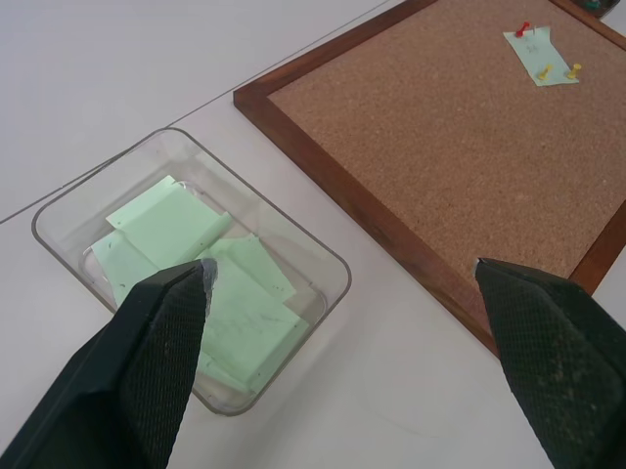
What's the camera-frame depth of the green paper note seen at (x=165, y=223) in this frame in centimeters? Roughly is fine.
25 centimeters
